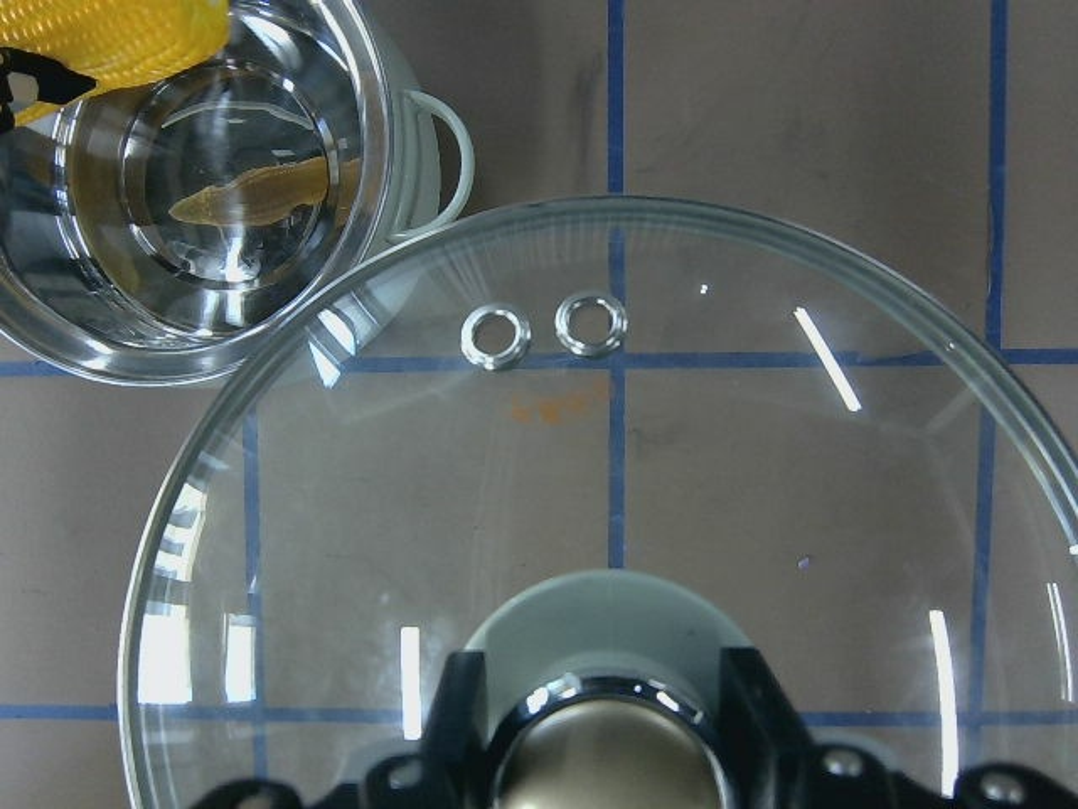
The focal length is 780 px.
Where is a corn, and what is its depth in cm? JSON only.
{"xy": [125, 42], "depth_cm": 31.8}
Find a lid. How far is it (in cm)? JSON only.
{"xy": [691, 395], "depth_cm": 49.5}
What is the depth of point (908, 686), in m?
0.511
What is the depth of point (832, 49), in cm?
47.8
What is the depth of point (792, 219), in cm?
48.8
